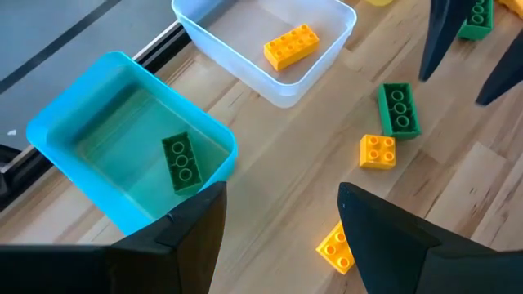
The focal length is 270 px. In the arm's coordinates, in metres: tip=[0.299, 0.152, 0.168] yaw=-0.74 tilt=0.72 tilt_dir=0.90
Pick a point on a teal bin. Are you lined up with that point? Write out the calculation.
Teal bin: at (90, 139)
Where the gripper would land if lowered straight down: (283, 230)
Gap right in the image ≈ -0.234 m
Gap up in the image ≈ 0.105 m
Image right, in the arm's axes = (cos(yaw), sin(yaw)) = (cos(-0.74), sin(-0.74)) = (0.738, -0.674)
Image up, in the arm's axes = (-sin(yaw), cos(yaw)) = (0.674, 0.738)
Move = gap right × image right + gap up × image up = -0.234 × (0.738, -0.674) + 0.105 × (0.674, 0.738) = (-0.102, 0.235) m
Goal = tip + move = (0.299, 0.152) + (-0.102, 0.235) = (0.197, 0.387) m
Length of the move = √((-0.102)² + 0.235²) = 0.256 m
Lined up (within 0.02 m)? 0.256 ≥ 0.02, so no
